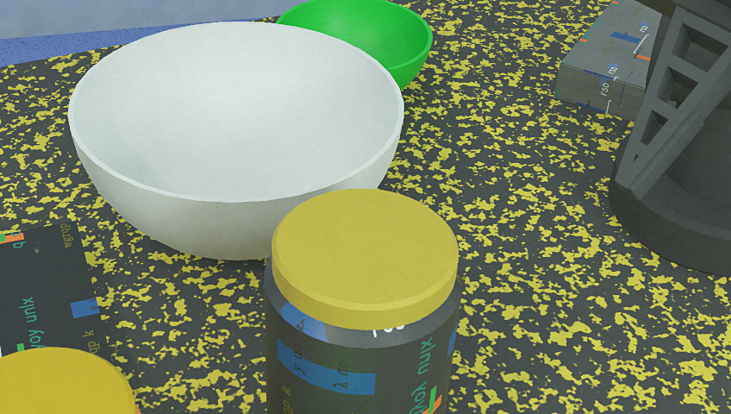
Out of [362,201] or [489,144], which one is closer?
[362,201]

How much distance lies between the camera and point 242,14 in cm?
269.2

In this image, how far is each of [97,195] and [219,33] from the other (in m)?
0.131

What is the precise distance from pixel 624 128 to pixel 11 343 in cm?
44.8

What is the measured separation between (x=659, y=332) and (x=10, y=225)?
390mm

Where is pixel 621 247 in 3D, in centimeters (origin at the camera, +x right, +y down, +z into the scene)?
(15.9, 2.5, 63.8)

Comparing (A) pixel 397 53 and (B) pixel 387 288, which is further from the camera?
(A) pixel 397 53

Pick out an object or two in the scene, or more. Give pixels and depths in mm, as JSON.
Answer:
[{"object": "jar", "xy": [360, 306], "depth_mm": 416}]

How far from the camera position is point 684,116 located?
262mm

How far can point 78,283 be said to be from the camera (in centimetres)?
55.9

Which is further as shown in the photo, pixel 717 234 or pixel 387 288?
pixel 717 234

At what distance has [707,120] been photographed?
595mm

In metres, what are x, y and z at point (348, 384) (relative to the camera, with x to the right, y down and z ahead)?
(-0.007, 0.076, 0.438)

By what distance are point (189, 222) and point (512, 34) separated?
407mm

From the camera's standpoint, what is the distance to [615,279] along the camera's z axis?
2.012 ft

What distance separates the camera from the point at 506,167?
27.50 inches

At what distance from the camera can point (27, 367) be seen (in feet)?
1.252

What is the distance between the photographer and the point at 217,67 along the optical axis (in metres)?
0.682
